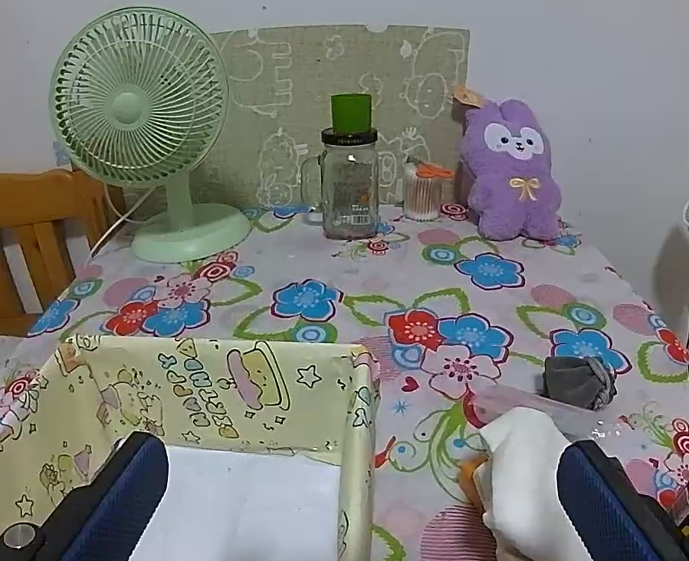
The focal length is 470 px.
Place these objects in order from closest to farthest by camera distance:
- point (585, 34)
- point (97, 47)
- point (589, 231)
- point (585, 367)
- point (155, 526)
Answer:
1. point (155, 526)
2. point (585, 367)
3. point (97, 47)
4. point (585, 34)
5. point (589, 231)

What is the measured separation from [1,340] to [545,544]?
730 millimetres

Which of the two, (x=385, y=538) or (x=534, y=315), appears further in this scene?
(x=534, y=315)

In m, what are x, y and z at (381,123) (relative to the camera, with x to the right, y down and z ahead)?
(0.055, -0.241, 0.699)

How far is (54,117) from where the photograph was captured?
45.7 cm

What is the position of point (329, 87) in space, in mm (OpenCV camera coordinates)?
(-24, -290, 671)

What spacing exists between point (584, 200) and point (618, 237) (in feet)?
0.377

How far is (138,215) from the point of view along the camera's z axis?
0.748 m

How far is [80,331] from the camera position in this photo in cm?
45.2

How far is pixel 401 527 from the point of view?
0.257m

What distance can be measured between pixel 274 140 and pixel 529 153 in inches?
15.01

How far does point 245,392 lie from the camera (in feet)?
0.910

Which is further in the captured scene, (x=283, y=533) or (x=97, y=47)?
(x=97, y=47)

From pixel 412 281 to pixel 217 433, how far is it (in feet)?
0.985

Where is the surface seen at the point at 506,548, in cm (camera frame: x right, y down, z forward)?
(7.9, 13.1, 19.5)

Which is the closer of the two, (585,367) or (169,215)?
(585,367)

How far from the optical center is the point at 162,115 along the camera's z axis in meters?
0.464

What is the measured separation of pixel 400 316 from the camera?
46.2 centimetres

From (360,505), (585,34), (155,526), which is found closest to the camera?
(360,505)

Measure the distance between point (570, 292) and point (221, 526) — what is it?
1.418ft

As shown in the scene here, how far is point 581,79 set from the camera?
2.151 feet

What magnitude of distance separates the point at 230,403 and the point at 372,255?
1.118ft

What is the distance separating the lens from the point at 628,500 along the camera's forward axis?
75 mm
